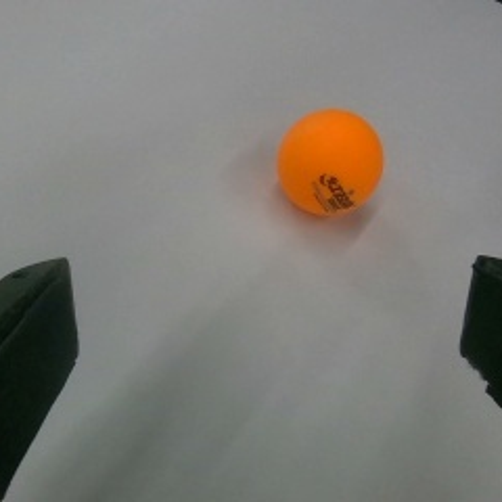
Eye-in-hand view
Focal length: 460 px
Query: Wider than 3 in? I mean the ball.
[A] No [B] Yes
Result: A
